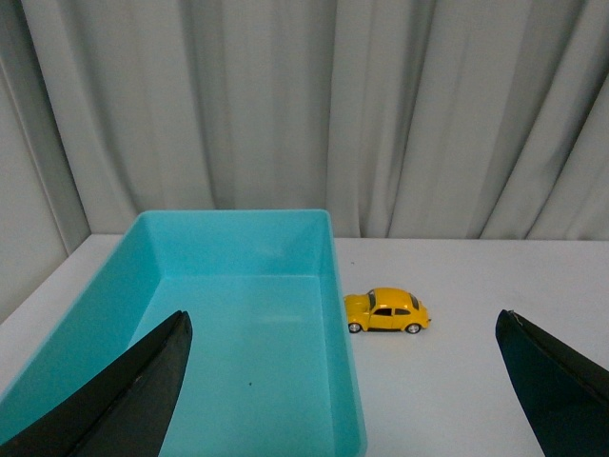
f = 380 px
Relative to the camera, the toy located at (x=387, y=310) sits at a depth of 428 mm.
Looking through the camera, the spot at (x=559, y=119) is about 500 mm away.
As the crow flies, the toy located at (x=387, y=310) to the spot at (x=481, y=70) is 317 mm.
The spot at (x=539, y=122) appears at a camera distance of 502 mm.
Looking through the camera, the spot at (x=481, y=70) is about 467 mm away.
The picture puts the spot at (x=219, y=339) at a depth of 429 mm.
